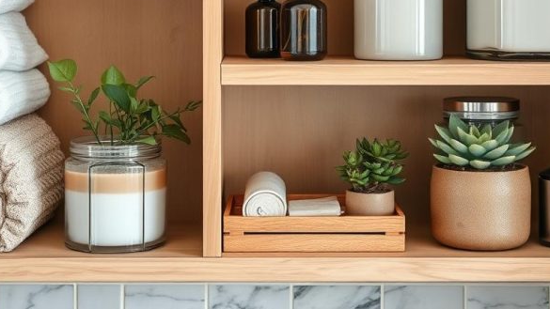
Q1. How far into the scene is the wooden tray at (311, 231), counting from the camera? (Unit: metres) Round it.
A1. 2.2 m

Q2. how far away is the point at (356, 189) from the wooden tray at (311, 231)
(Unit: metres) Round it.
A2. 0.1 m

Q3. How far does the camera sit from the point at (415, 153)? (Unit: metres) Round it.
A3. 2.4 m

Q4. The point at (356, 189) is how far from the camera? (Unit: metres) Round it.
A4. 2.3 m

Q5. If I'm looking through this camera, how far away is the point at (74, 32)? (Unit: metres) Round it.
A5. 2.5 m

